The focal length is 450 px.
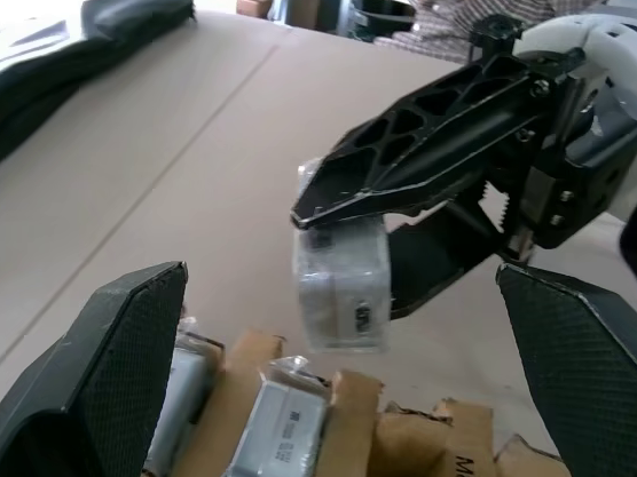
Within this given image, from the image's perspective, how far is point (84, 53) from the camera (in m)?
0.381

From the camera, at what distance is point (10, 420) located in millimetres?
53

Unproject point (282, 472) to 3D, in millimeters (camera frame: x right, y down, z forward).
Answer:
(-11, 73, 138)

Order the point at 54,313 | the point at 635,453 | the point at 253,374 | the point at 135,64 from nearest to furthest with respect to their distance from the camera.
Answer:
the point at 635,453 < the point at 253,374 < the point at 54,313 < the point at 135,64

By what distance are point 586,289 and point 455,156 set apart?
45mm

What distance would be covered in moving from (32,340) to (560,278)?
22.3 cm

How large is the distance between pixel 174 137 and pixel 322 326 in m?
0.291

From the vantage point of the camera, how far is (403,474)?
0.162m

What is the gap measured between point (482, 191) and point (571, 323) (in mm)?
79

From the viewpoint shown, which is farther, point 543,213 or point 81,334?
point 543,213

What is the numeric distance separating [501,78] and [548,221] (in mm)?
43

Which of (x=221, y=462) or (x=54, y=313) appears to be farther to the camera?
(x=54, y=313)

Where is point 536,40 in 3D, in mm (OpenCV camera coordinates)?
(63, -58, 134)

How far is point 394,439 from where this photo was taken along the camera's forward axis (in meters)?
0.161

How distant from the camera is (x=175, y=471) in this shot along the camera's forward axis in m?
0.143

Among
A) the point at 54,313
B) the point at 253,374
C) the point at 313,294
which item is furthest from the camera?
the point at 54,313

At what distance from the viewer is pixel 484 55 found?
0.410 ft

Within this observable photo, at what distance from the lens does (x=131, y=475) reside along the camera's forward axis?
2.67 inches

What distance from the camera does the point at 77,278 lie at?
239mm

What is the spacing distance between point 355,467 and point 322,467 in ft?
0.038

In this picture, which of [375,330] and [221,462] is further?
[221,462]

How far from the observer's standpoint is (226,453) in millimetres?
148

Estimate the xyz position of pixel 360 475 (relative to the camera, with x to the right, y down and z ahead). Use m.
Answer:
(0.014, 0.079, 0.148)
